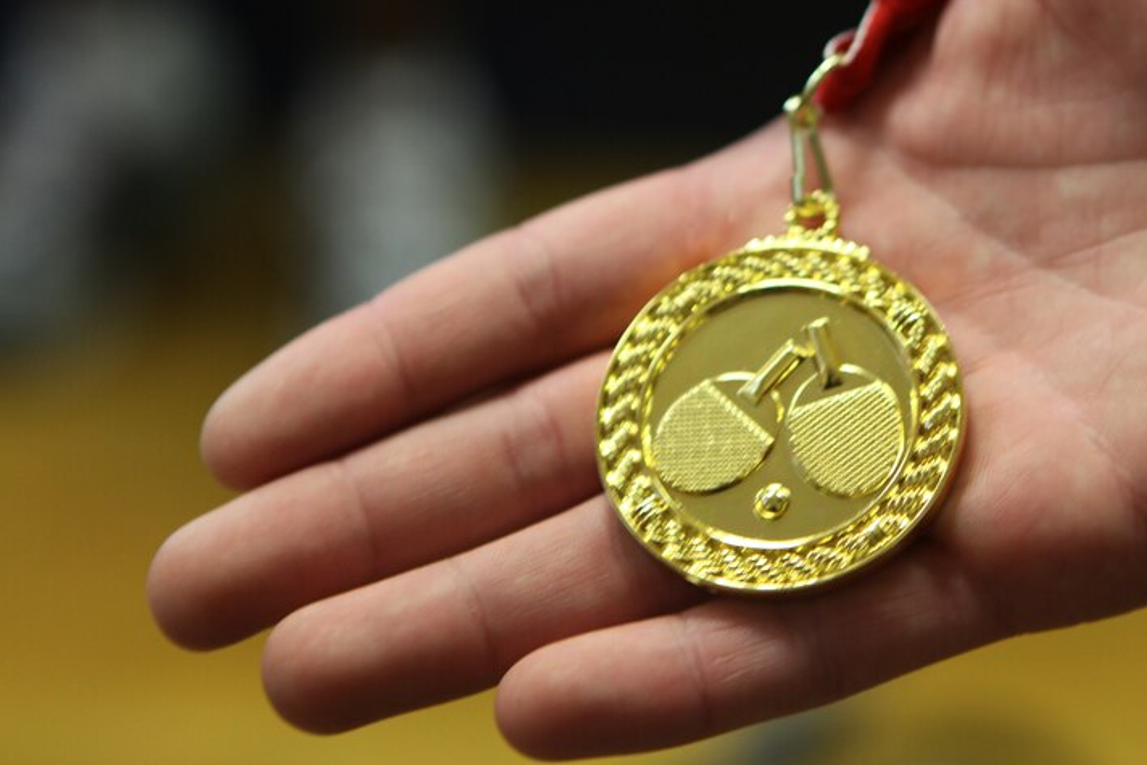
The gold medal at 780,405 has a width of 46 millimeters.
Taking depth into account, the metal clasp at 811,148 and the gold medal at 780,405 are 44 millimeters apart.
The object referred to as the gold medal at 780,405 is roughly 70 millimeters long.
